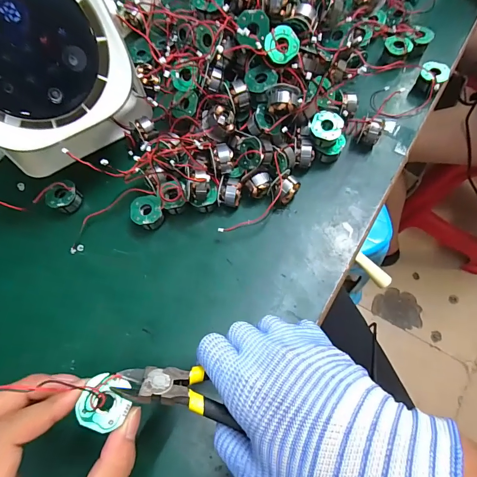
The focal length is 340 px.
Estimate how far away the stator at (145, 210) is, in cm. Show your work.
Endpoints: (147, 195), (147, 229)
True size ~ 3.6 cm
Size in the image = 229 - 195 = 34 px
Distance from the camera = focal length * true size / size in the image = 340 * 3.6 / 34 = 36.0 cm
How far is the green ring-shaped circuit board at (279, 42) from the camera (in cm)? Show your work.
Endpoints: (281, 24), (281, 65)
True size ~ 3.8 cm
Size in the image = 65 - 24 = 41 px
Distance from the camera = focal length * true size / size in the image = 340 * 3.8 / 41 = 31.5 cm
